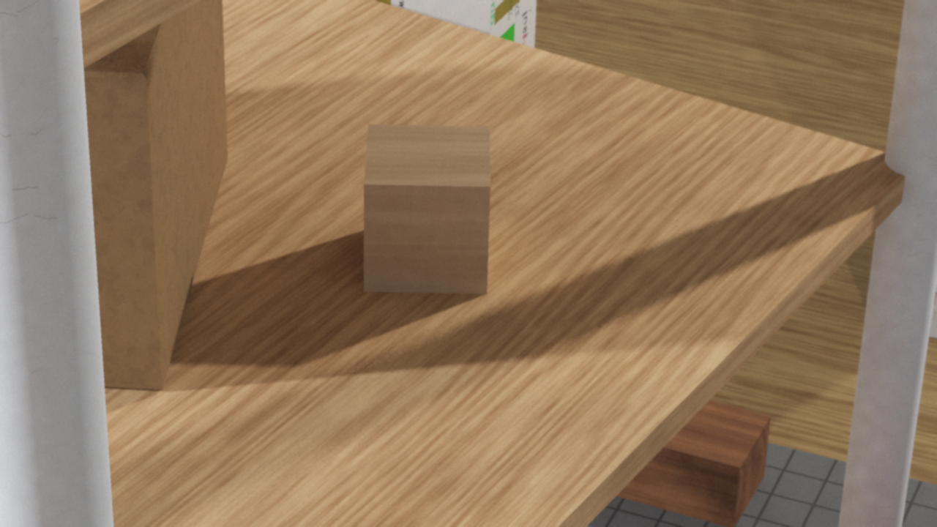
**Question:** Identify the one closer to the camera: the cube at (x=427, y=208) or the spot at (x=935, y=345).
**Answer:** the cube at (x=427, y=208)

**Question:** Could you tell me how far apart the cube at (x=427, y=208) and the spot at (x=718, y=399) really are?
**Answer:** approx. 191.1 cm

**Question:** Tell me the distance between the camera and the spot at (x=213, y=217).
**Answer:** approx. 62.5 cm

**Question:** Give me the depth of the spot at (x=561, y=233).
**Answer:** approx. 62.3 cm

